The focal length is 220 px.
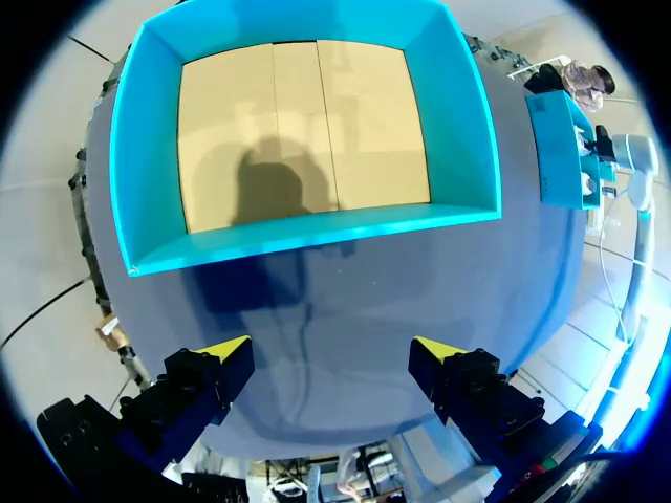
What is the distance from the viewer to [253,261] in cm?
29.2

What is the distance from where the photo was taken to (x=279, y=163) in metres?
0.263

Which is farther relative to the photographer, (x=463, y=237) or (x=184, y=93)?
(x=463, y=237)

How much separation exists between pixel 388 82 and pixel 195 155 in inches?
11.80

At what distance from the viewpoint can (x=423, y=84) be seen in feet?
0.772

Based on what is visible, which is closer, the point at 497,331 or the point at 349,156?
the point at 349,156

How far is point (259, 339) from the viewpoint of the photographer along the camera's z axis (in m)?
0.324

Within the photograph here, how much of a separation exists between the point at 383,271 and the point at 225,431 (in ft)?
1.789

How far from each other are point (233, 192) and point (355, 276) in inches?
8.24

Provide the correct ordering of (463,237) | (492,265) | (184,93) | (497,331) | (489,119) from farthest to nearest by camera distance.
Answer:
(497,331), (492,265), (463,237), (184,93), (489,119)

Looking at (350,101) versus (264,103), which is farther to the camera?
(350,101)

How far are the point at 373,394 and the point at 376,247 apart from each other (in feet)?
1.064

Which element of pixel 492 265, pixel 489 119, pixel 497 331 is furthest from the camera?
pixel 497 331

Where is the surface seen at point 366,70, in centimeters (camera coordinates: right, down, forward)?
(4.9, -27.8, 24.2)

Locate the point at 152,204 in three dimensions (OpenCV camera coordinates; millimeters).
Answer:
(-194, -56, 175)

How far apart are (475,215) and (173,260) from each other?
267mm

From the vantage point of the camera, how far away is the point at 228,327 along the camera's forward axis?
0.309 metres

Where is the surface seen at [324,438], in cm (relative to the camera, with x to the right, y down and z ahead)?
(-2.3, 47.4, 43.4)

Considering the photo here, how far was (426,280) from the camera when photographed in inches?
13.86

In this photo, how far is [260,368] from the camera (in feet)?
1.113

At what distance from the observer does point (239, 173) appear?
0.839ft

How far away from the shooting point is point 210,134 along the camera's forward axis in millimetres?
230

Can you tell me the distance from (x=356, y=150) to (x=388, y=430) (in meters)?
0.677
